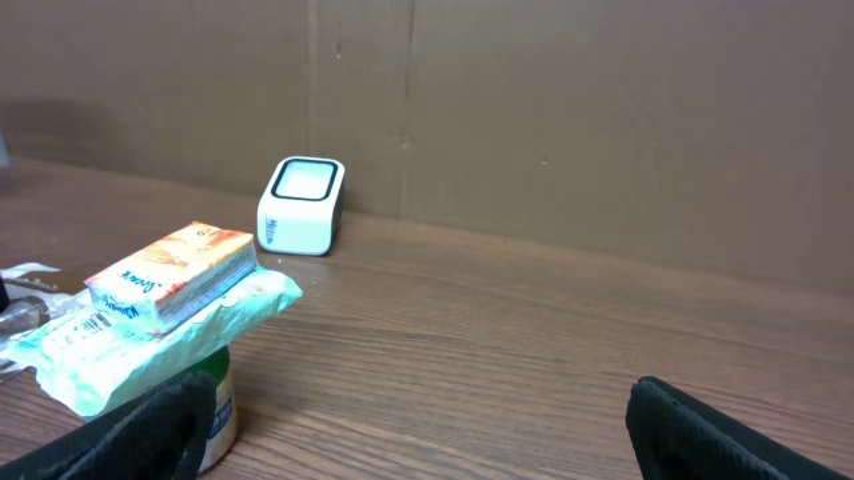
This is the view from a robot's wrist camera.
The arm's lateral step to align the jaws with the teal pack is 155 millimetres to the left.
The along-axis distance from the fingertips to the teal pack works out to 89 millimetres.
